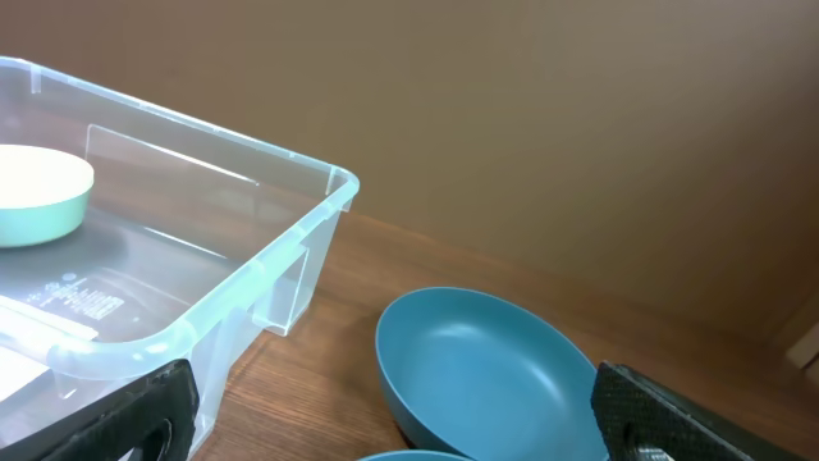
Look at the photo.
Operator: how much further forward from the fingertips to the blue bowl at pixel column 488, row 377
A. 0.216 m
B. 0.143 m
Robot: A
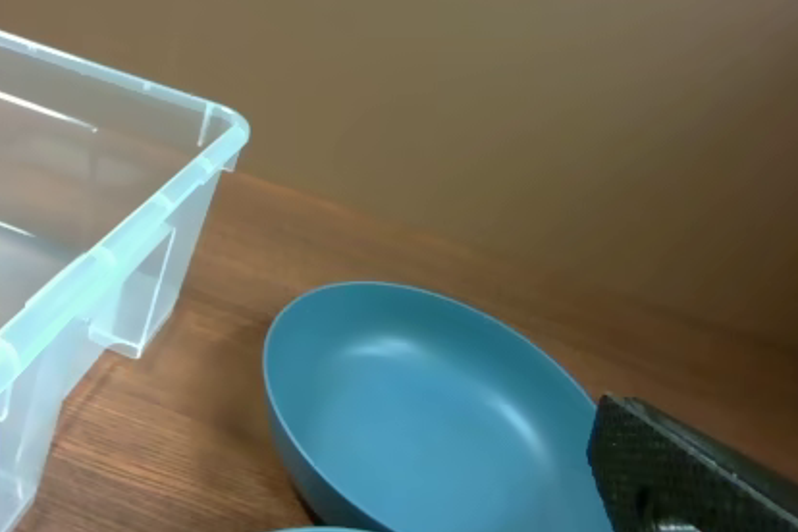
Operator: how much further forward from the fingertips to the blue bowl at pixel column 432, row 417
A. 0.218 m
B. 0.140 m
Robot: A
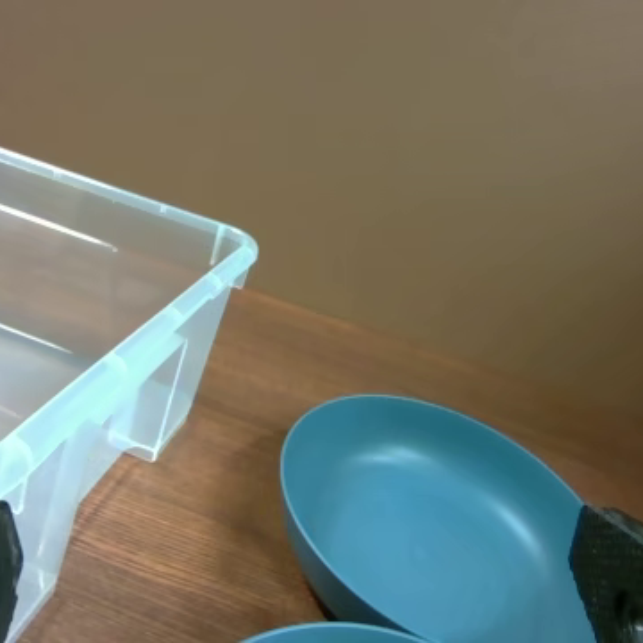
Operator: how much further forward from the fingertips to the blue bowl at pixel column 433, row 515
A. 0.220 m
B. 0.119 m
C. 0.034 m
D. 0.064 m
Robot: A
